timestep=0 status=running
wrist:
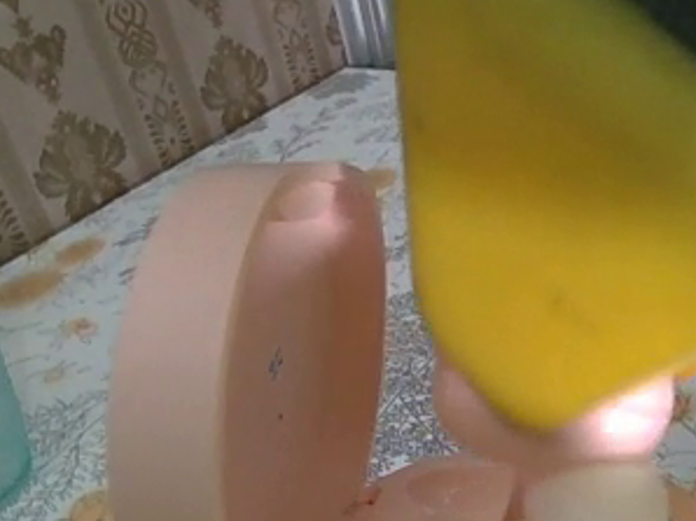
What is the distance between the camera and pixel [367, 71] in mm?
754

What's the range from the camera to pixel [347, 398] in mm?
101

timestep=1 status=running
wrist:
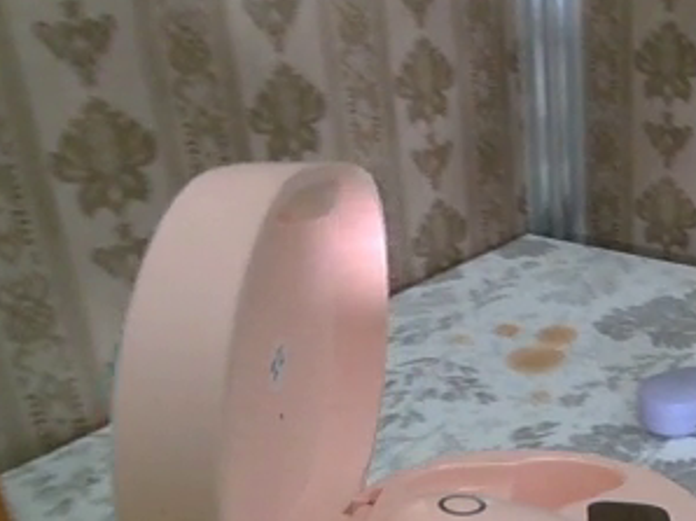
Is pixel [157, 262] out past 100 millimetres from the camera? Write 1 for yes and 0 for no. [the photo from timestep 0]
0

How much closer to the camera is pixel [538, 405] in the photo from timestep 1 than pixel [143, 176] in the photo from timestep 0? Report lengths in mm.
110

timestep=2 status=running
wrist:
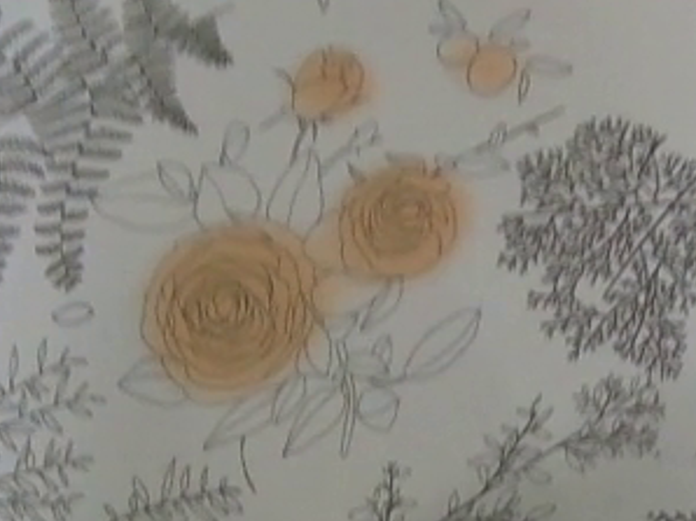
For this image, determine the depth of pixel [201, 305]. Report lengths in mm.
211

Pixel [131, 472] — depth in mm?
201

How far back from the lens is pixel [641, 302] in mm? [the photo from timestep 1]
677

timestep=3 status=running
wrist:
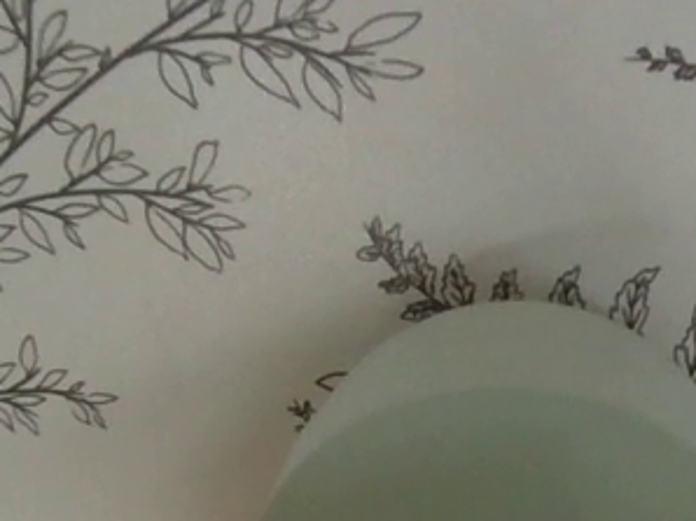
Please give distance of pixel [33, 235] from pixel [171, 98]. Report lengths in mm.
19

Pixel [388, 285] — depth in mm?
85

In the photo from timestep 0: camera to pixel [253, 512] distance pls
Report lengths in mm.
73

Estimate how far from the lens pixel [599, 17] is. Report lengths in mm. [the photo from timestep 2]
211

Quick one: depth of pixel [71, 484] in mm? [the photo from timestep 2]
204

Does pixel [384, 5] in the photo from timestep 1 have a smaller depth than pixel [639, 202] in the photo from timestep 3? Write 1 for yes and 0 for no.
0

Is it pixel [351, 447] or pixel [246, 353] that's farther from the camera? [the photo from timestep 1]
pixel [351, 447]

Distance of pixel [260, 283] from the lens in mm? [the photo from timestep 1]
81

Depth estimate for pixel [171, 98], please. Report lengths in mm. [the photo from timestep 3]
85

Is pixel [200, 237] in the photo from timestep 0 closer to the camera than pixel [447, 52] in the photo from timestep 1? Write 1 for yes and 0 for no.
1

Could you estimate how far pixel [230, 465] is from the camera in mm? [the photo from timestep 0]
67

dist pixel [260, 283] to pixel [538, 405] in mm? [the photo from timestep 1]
495

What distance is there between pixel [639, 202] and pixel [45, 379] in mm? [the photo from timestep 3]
61

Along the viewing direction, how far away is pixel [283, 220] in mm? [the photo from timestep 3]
86

